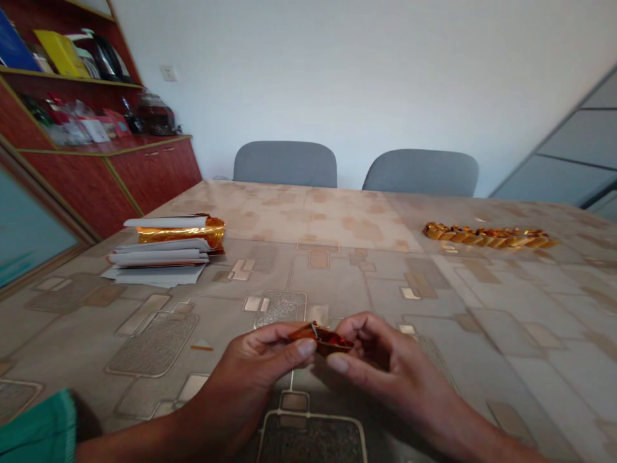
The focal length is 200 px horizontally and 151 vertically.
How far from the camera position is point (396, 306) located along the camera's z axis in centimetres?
31.0

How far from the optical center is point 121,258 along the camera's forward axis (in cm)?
28.8

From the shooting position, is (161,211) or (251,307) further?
(161,211)

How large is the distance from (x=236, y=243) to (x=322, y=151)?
0.602 metres

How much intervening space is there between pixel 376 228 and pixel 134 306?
0.492m

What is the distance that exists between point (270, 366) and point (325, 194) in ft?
1.972

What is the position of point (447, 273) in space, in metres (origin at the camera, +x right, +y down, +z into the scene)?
(0.255, 0.101, 0.385)

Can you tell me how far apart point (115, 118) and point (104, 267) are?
5.089ft

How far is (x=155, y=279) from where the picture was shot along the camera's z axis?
1.014 ft

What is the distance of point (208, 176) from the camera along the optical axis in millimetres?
1649

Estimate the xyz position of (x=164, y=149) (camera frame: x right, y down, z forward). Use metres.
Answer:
(-0.923, -0.699, 1.238)

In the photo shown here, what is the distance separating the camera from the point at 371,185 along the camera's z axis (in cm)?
76.1

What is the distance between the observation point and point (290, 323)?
0.209 m

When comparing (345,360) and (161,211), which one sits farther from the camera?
(161,211)

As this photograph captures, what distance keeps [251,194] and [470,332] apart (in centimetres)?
62.0

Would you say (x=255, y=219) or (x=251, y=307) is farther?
(x=255, y=219)

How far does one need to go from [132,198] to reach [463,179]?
1.590 meters

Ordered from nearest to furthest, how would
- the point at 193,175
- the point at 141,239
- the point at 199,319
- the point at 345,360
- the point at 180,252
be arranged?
the point at 345,360, the point at 199,319, the point at 180,252, the point at 141,239, the point at 193,175

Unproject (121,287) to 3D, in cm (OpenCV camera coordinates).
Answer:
(-28.2, 11.2, 29.4)

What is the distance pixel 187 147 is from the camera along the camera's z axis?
1.449 m

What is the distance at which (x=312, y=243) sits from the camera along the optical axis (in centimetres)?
42.9

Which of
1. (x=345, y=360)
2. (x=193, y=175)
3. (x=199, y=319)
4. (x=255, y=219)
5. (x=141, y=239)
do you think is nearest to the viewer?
(x=345, y=360)

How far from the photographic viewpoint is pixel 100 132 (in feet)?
3.431
